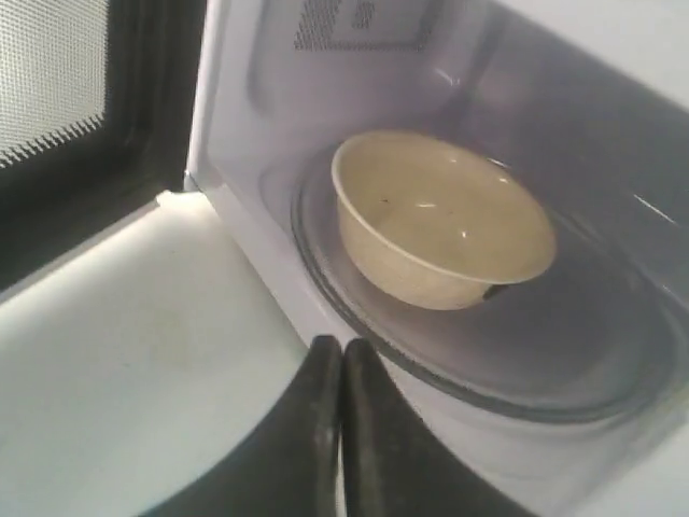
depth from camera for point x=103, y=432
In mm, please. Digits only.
248
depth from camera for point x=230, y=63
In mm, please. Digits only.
302
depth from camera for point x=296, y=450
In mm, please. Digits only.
73
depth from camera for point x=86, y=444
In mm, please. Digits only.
242
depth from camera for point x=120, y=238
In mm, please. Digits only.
344
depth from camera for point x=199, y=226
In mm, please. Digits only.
382
